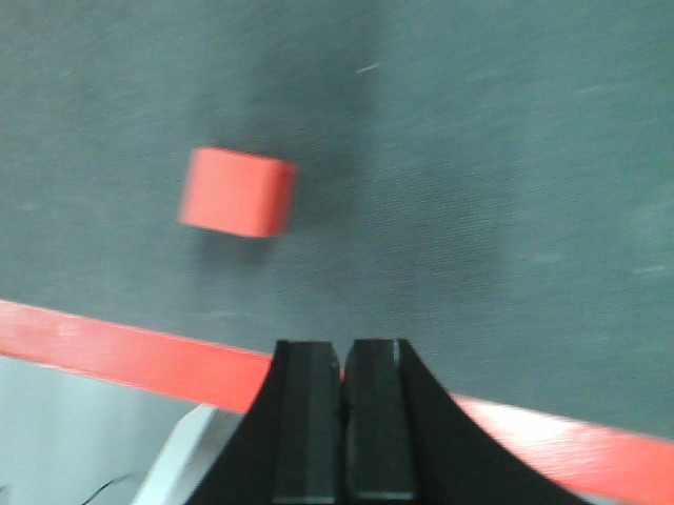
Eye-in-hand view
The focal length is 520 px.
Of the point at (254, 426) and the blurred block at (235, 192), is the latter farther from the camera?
yes

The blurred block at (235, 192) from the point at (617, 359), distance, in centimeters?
18.5 centimeters

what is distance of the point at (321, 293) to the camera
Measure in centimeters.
25.3 centimeters

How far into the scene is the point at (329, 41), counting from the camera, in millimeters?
250 millimeters

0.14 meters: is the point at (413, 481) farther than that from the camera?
no

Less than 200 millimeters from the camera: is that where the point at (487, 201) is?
no

